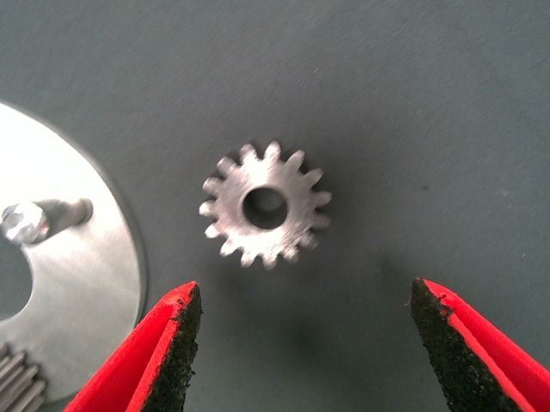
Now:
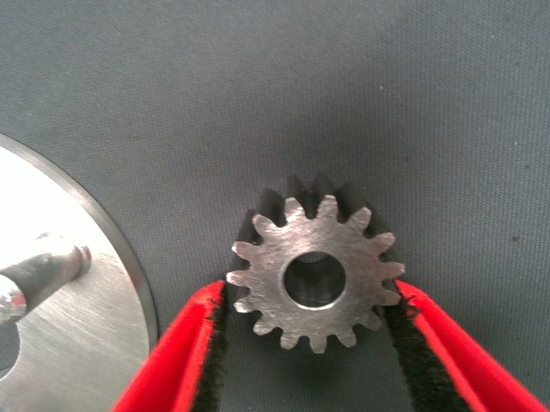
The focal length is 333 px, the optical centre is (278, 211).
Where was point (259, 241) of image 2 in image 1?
[224, 178]
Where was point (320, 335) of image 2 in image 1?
[271, 253]
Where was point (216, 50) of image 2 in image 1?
[192, 42]
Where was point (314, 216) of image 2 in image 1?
[263, 157]
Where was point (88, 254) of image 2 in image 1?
[90, 205]
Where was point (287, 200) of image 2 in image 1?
[244, 146]
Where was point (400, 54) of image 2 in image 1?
[329, 45]
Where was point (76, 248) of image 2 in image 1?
[81, 199]
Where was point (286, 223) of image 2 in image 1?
[243, 163]
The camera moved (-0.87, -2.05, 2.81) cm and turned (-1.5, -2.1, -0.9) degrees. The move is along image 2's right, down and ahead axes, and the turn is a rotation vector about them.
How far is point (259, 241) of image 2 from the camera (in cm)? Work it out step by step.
Same point in image 1: (224, 178)
Lens distortion: small
Corrected for the turn = (224, 178) rotated by (1.5, 2.1, 0.9) degrees = (237, 169)
Shift in y = 169 - 241 = -72 px
Pixels from centre = 169 - 211 = -42 px
Depth = (focal length · move down - pixels from centre · move ahead) / shift = (333 · (-2.05) - (-42) · 2.81) / (-72) = (-682.65 - (-118.02)) / (-72) = -564.63 / (-72) = 7.8 cm
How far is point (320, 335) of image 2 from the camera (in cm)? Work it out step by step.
Same point in image 1: (271, 253)
Lens distortion: small
Corrected for the turn = (271, 253) rotated by (1.5, 2.1, 0.9) degrees = (283, 244)
Shift in y = 244 - 335 = -91 px
Pixels from centre = 244 - 211 = 33 px
Depth = (focal length · move down - pixels from centre · move ahead) / shift = (333 · (-2.05) - 33 · 2.81) / (-91) = (-682.65 - 92.73) / (-91) = -775.38 / (-91) = 8.5 cm
